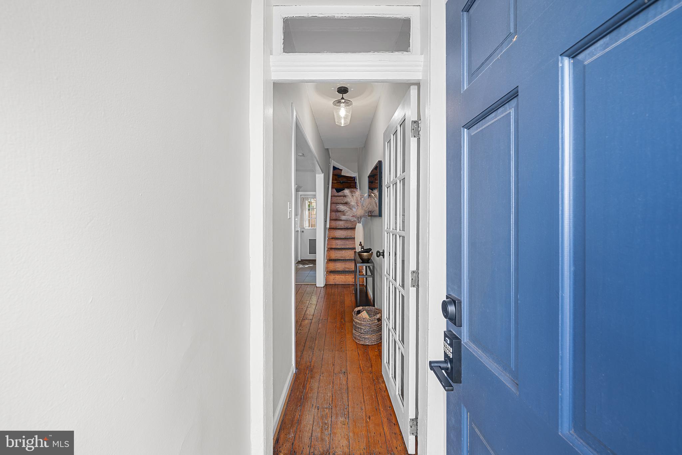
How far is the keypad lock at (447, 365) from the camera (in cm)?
62.9
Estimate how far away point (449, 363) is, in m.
0.595
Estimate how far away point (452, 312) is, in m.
0.657
